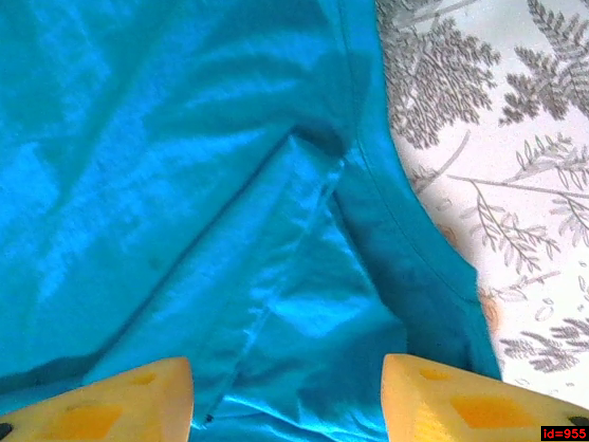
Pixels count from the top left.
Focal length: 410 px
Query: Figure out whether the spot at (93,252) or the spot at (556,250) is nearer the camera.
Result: spot at (556,250)
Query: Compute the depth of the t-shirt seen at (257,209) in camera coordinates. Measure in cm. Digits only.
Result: 20.8
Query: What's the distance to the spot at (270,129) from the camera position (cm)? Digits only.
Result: 20.5
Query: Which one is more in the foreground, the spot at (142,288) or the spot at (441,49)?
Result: spot at (441,49)
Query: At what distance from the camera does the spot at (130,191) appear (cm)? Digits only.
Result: 22.1
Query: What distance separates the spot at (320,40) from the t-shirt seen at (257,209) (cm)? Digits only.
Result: 8.7
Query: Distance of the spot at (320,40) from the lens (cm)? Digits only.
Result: 19.6
